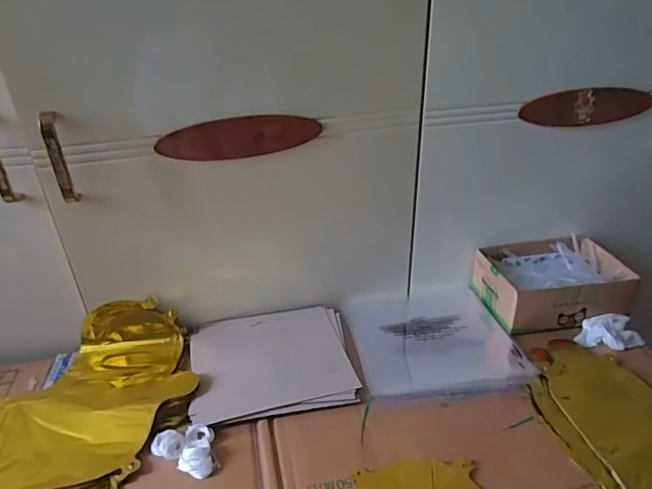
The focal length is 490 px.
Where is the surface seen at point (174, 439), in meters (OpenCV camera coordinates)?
(-0.166, 0.213, 0.534)

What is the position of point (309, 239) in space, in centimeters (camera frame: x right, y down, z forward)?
(-2.6, -0.7, 76.2)

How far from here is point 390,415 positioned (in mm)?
567

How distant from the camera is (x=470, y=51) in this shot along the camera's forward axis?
1071 millimetres

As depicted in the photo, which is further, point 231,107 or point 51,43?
point 231,107

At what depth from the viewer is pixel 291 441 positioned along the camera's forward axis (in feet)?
1.767

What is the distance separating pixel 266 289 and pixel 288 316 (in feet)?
0.199

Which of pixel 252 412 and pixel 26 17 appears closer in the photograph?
pixel 252 412

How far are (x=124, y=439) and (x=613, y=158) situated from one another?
82.5cm

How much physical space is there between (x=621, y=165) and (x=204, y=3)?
35.46 inches

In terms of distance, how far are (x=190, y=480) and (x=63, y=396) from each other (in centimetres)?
21.1

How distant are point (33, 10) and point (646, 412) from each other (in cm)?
125.8

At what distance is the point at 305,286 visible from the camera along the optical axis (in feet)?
2.506

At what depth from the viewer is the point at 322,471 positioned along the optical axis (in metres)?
0.506

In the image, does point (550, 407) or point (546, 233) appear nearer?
point (550, 407)

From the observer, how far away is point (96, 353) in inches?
26.26

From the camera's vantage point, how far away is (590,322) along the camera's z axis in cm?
68.4

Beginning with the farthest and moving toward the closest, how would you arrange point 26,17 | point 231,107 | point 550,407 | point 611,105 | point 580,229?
1. point 231,107
2. point 26,17
3. point 580,229
4. point 611,105
5. point 550,407

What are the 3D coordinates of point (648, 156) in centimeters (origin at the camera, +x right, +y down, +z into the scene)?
(51.7, -14.1, 79.3)

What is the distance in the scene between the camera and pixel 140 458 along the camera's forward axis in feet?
1.696

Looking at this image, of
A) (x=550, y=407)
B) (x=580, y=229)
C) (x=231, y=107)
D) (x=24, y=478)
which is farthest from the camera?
(x=231, y=107)

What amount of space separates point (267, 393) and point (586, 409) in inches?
14.58

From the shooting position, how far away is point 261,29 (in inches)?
44.22
